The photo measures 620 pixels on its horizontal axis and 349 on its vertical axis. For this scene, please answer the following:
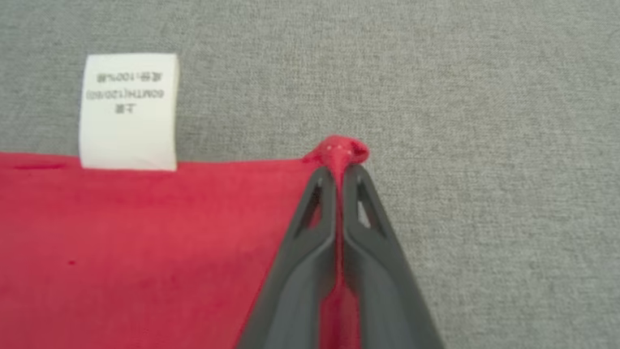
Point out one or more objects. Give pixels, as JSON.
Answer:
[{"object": "white label", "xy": [129, 110]}]

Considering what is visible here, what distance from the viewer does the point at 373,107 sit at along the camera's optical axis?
0.15m

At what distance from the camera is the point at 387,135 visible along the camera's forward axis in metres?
0.15

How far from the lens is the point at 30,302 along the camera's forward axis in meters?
0.11

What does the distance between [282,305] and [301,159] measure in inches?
3.01

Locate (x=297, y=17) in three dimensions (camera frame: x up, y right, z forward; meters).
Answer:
(0.072, -0.006, 0.180)

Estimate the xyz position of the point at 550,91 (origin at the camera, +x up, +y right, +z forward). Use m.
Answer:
(0.035, 0.103, 0.164)

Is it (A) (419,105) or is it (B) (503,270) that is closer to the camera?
(B) (503,270)

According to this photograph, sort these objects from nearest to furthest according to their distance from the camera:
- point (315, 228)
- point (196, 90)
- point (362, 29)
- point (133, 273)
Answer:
point (315, 228) → point (133, 273) → point (196, 90) → point (362, 29)

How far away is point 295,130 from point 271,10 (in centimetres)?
7.1

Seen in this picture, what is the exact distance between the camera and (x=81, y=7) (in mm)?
177

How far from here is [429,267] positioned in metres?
0.12

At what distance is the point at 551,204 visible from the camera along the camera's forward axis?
5.42 inches

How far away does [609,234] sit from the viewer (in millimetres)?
134

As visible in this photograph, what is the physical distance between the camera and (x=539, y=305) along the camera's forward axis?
0.398ft

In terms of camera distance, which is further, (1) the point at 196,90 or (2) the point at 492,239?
(1) the point at 196,90

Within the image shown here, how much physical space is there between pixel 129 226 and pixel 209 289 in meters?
0.03

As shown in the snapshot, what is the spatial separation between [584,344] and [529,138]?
0.07 meters
